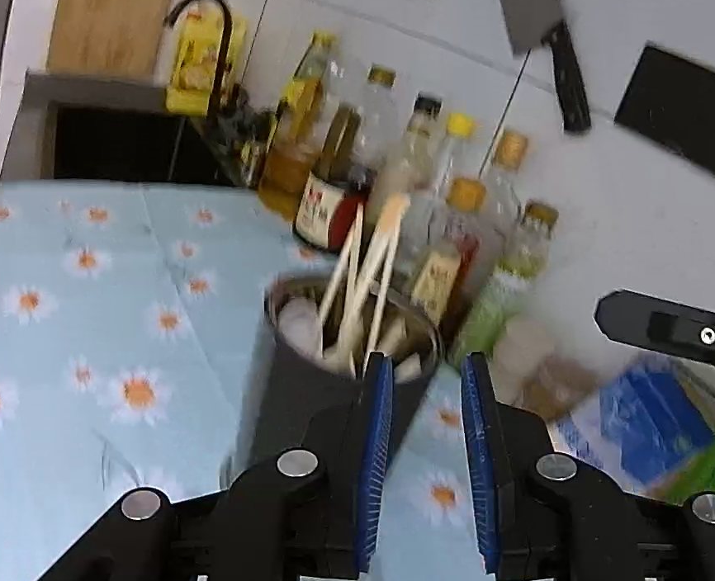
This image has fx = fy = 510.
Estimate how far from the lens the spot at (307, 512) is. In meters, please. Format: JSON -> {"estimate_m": 0.078}
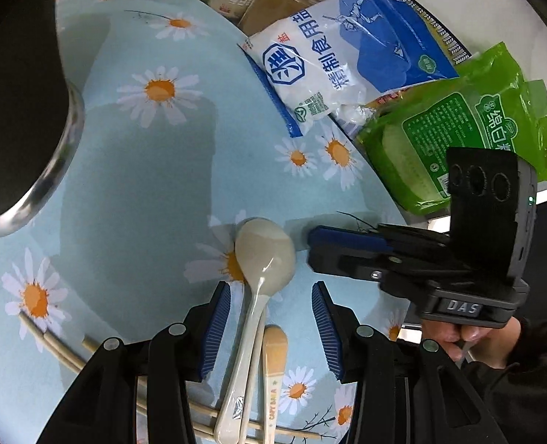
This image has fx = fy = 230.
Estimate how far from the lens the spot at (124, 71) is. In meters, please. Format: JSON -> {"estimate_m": 0.113}
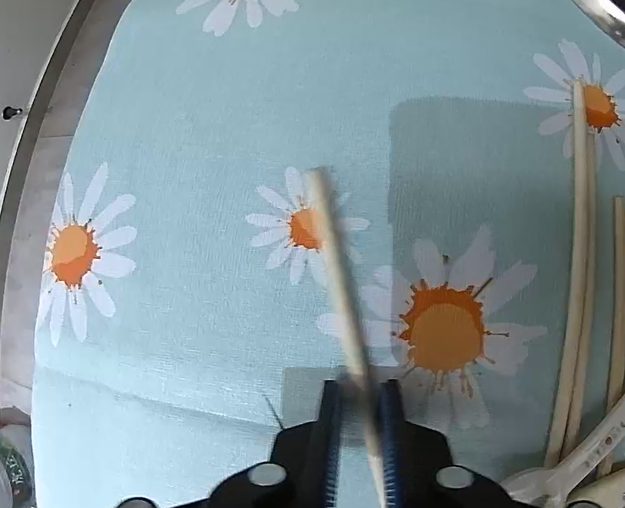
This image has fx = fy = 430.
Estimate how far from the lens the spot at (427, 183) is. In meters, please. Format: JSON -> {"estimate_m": 0.133}
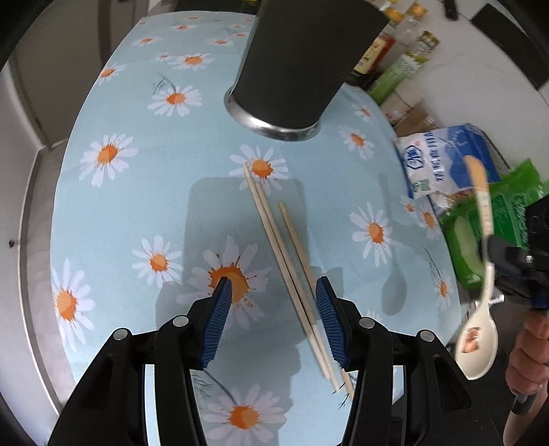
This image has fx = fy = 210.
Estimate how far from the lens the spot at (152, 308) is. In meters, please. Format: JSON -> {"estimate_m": 0.119}
